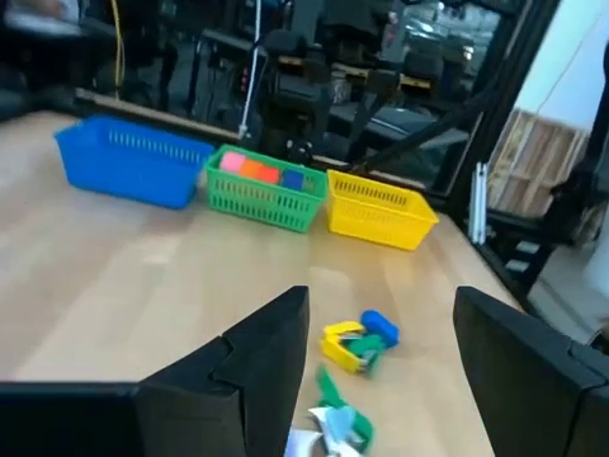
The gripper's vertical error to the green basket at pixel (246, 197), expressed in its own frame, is 3.0 inches down.
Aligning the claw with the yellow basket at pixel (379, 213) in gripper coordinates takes 1.5 inches to the right and 4.2 inches down.
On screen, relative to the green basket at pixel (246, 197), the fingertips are lower.
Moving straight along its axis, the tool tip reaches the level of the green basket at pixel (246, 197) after 15.4 inches.
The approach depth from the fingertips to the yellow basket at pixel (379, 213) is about 16.7 inches.
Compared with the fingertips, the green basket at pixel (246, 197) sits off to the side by 5.1 inches to the left.
